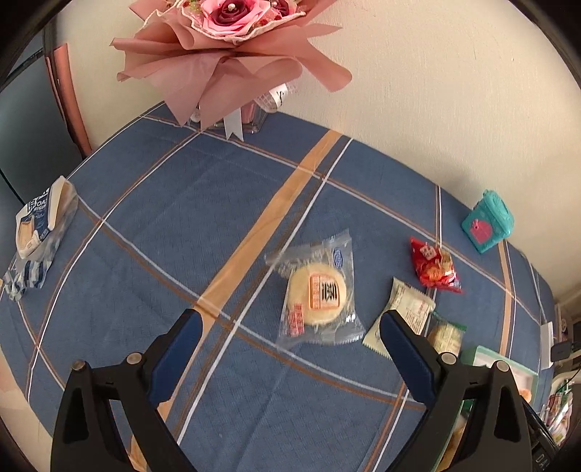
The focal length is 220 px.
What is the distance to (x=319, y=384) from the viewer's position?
183 mm

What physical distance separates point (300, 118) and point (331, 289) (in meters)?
0.360

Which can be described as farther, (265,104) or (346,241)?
(265,104)

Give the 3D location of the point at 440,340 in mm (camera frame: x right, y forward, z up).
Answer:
(172, 196, -103)

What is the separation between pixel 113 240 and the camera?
0.216 m

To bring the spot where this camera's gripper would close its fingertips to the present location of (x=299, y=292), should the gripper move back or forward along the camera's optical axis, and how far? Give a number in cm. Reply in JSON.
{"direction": "forward", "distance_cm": 5.0}

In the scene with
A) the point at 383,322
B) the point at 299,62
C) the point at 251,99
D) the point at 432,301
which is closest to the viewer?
the point at 383,322

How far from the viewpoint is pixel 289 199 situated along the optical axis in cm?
27.9

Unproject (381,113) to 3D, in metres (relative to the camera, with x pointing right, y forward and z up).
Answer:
(0.164, 0.317, 0.242)

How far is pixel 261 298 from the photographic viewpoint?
0.215m

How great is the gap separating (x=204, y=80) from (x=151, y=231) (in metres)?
0.197

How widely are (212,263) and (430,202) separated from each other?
0.355m

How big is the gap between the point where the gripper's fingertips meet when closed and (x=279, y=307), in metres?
0.087

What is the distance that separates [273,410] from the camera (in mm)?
165

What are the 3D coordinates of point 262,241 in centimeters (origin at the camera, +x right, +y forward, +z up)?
(-3.0, 24.6, 0.9)

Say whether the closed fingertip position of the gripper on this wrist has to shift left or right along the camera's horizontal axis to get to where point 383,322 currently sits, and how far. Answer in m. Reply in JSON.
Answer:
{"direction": "right", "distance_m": 0.047}

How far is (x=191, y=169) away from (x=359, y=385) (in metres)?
0.345

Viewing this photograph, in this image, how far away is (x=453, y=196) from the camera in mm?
359

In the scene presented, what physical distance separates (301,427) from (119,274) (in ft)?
0.818

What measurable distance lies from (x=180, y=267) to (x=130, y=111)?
44.9 cm

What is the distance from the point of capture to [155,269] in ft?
0.689

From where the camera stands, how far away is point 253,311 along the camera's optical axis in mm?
208

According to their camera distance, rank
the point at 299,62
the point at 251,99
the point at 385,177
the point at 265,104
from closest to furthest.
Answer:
the point at 299,62
the point at 251,99
the point at 265,104
the point at 385,177

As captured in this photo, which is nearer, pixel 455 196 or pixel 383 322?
pixel 383 322

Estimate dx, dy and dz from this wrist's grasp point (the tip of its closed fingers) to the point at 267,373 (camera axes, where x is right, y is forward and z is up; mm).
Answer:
(-20, 52, -79)

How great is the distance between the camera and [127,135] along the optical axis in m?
0.317

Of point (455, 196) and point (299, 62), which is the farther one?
point (455, 196)
